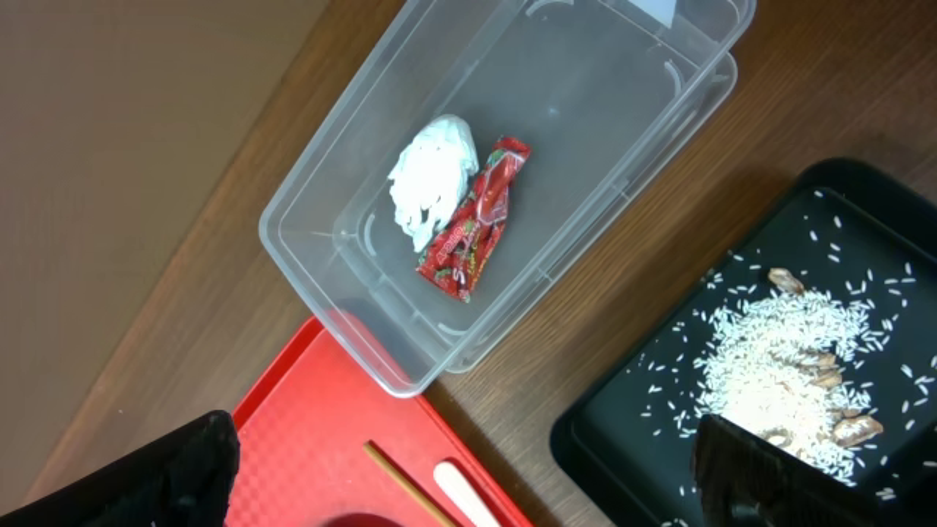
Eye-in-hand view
> How far should the end effector advance along its axis to be level with the chopstick seen at (420, 498)?
around 21.7 cm
> how far forward must the claw go to be level with the black tray seen at (625, 463)
around 18.9 cm
> hmm, the black tray seen at (625, 463)... left of my hand or right?
right
